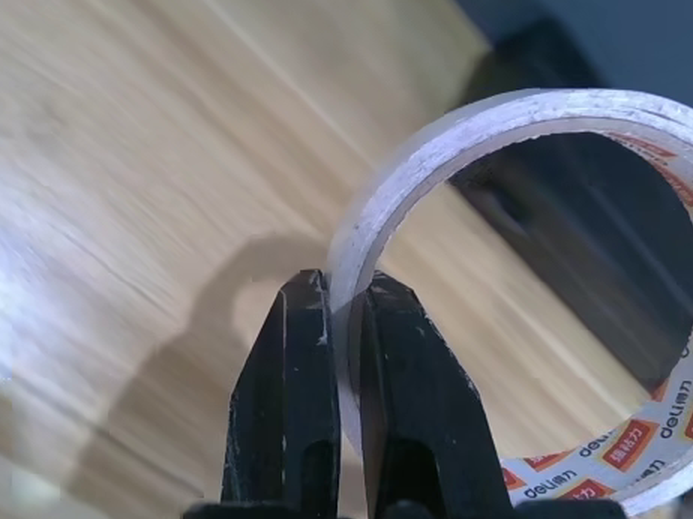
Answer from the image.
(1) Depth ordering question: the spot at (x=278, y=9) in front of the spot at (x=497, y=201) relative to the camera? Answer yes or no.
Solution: yes
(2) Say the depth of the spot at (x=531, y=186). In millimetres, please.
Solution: 220 mm
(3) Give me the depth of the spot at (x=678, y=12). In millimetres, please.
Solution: 233 mm
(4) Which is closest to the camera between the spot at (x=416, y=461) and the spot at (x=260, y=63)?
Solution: the spot at (x=416, y=461)
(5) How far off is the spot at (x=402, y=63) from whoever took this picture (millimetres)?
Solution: 229 mm
